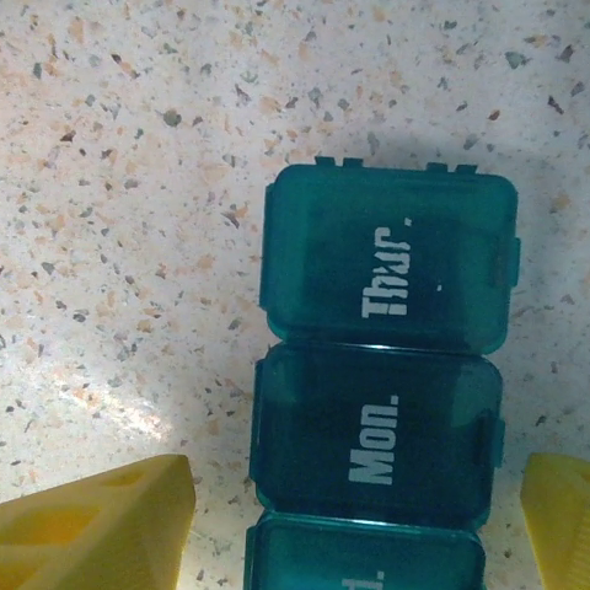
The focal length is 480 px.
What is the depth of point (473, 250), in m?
0.080
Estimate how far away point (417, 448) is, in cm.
8.1
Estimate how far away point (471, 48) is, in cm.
9.5
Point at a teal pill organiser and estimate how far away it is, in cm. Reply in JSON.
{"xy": [296, 552], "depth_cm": 8.2}
